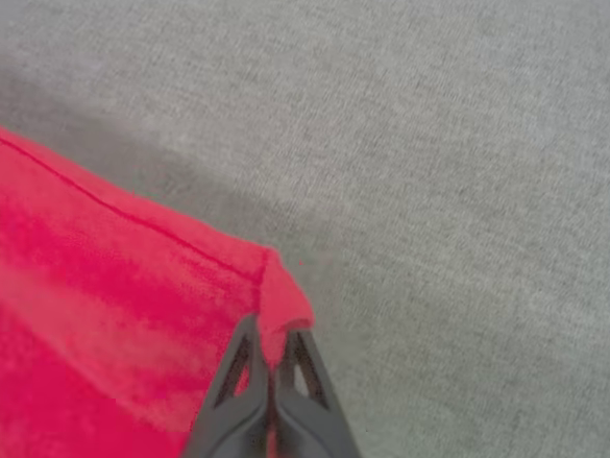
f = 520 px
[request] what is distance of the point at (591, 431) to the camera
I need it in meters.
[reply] Roughly 0.184 meters from the viewpoint.
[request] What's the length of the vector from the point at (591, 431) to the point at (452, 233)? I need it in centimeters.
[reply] They're about 8.4 centimeters apart.
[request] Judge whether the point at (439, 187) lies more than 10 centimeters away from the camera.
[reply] yes
